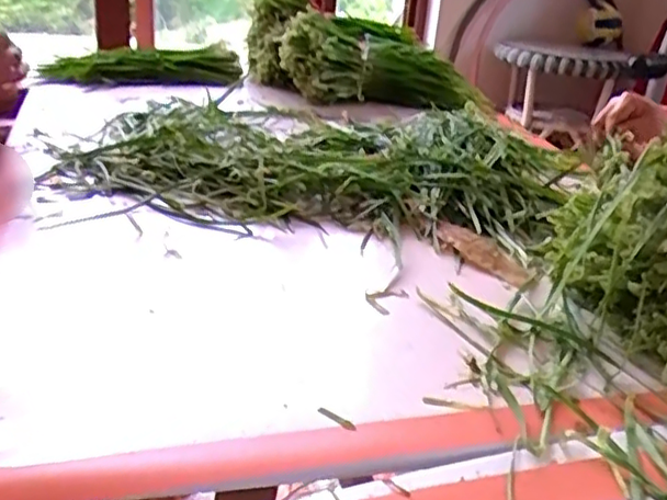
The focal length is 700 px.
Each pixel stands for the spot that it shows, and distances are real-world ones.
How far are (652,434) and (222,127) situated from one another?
27.90 inches

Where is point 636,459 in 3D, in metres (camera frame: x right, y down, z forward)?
(0.189, 0.131, 0.436)

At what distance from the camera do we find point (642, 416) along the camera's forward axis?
47.7 cm

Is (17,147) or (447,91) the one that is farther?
(447,91)

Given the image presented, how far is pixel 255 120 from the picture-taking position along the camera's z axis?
107.8cm

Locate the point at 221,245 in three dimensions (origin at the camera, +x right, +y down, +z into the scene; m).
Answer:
(-0.110, -0.005, 0.685)

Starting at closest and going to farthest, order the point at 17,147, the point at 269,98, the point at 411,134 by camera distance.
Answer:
1. the point at 411,134
2. the point at 17,147
3. the point at 269,98

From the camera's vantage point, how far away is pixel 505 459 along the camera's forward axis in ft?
1.412

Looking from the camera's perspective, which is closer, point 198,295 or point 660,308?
point 660,308

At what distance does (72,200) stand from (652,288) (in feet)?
1.926

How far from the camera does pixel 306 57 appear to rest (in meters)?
1.137

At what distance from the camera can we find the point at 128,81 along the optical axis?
1235 millimetres

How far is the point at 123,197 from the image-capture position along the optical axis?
2.495 ft

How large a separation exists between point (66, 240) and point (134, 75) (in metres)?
0.620

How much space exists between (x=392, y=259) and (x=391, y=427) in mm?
252

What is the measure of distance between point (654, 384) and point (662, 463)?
95 millimetres

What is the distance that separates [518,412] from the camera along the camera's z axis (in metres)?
0.472

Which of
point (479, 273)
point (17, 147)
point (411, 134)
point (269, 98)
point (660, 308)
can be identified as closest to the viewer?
point (660, 308)

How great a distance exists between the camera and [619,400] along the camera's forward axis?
49.3 cm

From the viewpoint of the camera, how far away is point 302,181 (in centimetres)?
78.4

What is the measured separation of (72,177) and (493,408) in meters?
0.577

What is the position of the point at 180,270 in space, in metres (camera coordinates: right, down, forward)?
(-0.148, 0.020, 0.675)

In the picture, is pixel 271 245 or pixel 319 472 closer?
pixel 319 472
